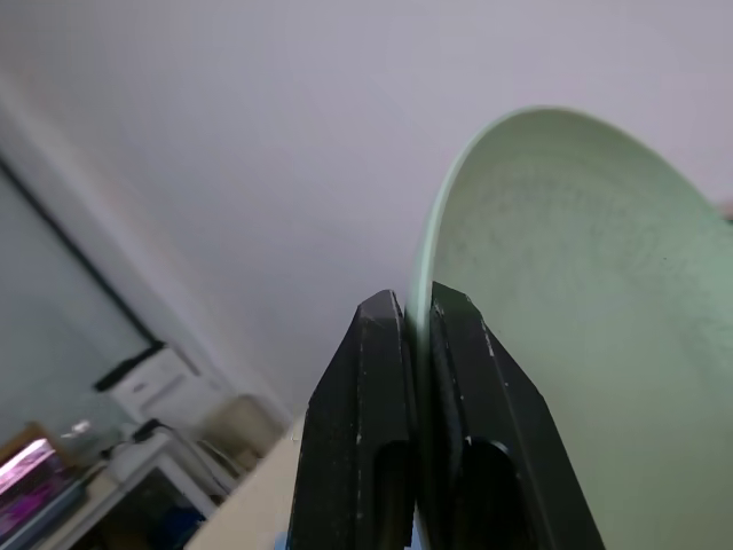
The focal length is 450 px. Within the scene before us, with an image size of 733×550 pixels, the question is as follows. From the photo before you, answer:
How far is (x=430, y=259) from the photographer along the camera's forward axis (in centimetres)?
8.6

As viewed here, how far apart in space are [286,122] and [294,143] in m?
0.042

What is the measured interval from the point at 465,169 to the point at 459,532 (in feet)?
0.292

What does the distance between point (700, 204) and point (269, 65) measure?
77.7cm

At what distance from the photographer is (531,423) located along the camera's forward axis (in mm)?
62

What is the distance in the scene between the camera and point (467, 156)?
0.380 feet

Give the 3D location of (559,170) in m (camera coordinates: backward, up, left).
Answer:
(-0.150, 0.035, -0.066)

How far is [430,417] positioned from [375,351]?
0.014 meters

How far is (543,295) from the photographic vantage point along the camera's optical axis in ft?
0.469

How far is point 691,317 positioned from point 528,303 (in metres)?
0.095

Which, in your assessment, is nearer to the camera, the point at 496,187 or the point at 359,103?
the point at 496,187

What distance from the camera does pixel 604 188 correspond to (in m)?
0.163

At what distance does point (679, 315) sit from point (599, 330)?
55 mm

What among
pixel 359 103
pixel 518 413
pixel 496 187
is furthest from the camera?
pixel 359 103

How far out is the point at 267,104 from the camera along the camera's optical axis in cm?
84.7

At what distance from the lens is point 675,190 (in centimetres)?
17.7

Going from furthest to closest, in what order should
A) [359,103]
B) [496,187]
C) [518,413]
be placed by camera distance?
[359,103], [496,187], [518,413]

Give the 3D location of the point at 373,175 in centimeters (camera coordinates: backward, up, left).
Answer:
(-81.2, 17.7, -2.3)

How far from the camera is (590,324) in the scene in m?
0.153

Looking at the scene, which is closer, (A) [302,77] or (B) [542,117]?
(B) [542,117]

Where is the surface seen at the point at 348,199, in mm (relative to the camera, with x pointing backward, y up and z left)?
(-863, 142, 23)

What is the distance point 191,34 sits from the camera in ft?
2.792

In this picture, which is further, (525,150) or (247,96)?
(247,96)
